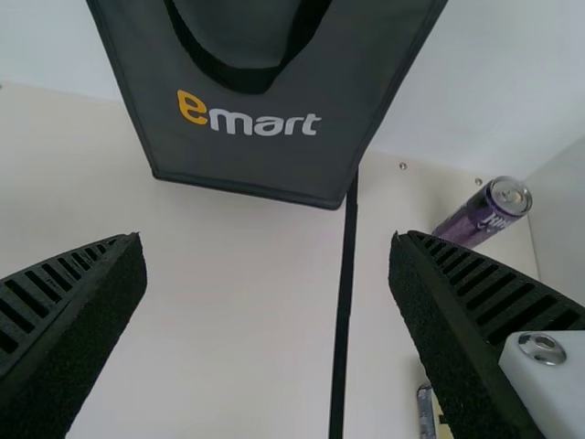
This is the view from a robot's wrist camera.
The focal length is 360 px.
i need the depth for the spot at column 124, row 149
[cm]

56.4cm

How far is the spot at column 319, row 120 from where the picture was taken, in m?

0.374m

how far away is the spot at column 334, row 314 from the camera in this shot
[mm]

492mm

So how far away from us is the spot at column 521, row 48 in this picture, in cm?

43.2cm

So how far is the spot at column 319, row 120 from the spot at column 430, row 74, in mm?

211mm

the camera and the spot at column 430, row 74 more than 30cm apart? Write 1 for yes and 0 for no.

1

